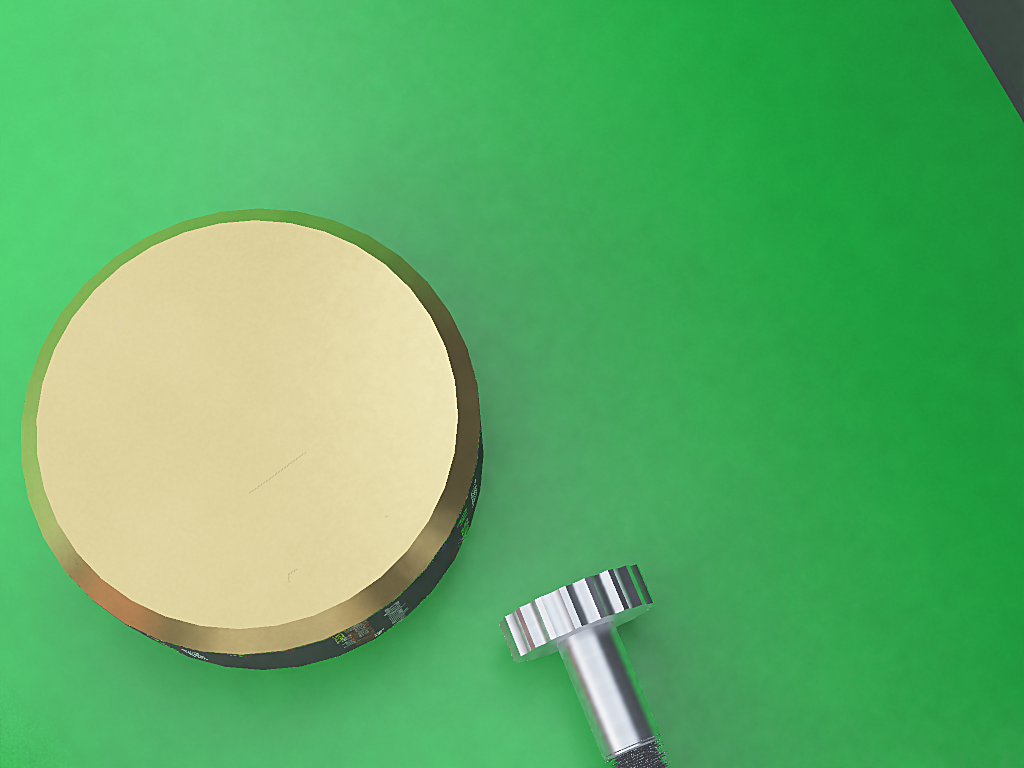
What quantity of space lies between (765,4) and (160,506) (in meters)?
0.172

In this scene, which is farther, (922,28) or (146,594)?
(922,28)

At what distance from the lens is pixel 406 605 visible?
31.3cm

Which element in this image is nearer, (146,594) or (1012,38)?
(146,594)

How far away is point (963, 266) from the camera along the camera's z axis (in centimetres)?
34.7

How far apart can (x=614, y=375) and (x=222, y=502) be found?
0.288 ft

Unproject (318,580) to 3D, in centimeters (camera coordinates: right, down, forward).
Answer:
(-3.4, 3.5, 29.5)

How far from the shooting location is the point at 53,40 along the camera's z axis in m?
0.362

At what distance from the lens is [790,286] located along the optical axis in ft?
1.136

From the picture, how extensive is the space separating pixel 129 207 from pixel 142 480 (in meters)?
0.077

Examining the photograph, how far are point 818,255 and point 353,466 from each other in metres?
0.113

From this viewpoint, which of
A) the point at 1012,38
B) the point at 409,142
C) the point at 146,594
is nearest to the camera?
the point at 146,594

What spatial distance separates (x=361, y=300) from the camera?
1.013 feet

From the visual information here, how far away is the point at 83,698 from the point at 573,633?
0.098m

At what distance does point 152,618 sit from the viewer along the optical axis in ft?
0.965

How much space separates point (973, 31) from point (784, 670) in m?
0.144

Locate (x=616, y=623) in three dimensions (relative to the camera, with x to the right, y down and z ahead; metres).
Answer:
(0.020, 0.046, 0.318)

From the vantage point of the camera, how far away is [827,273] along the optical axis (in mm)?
347

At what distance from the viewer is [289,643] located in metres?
0.295

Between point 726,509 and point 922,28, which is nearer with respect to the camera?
point 726,509

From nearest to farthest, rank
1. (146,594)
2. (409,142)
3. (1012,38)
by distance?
(146,594) → (1012,38) → (409,142)

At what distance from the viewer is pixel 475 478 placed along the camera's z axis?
31.0cm

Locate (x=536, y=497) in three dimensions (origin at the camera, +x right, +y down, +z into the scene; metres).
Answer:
(0.005, 0.023, 0.334)
